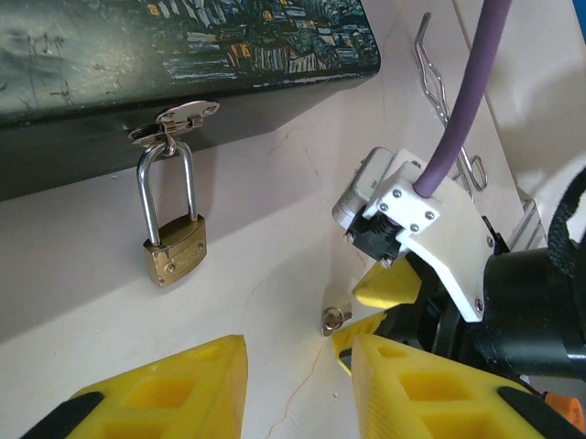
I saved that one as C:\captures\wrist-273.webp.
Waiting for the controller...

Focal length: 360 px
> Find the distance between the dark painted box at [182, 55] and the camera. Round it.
About 0.11 metres
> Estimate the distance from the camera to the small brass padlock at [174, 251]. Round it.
About 0.16 metres
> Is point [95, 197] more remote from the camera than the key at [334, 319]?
No
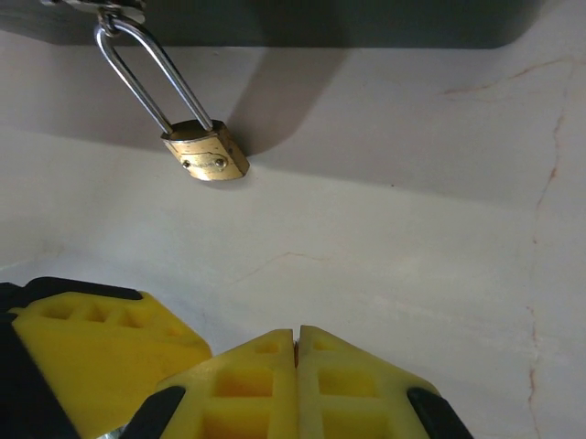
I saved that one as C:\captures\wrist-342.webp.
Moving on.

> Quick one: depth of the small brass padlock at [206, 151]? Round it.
About 0.15 metres
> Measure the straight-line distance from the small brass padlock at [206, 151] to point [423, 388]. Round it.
About 0.12 metres
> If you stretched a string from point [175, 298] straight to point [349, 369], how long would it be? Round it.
About 0.15 metres
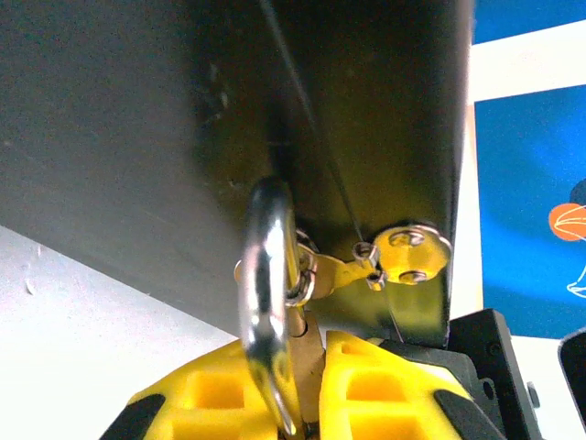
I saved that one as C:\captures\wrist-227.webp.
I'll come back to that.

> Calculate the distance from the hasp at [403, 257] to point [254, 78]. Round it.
About 0.05 metres
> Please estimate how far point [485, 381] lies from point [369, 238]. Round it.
About 0.10 metres
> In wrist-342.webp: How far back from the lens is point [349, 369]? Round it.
About 0.07 metres
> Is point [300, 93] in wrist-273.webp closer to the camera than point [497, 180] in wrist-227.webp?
Yes
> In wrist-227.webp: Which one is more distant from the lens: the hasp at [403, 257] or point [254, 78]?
The hasp at [403, 257]
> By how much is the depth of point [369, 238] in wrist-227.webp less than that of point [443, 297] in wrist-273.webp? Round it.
0.10 metres
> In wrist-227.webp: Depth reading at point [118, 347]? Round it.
About 0.13 metres
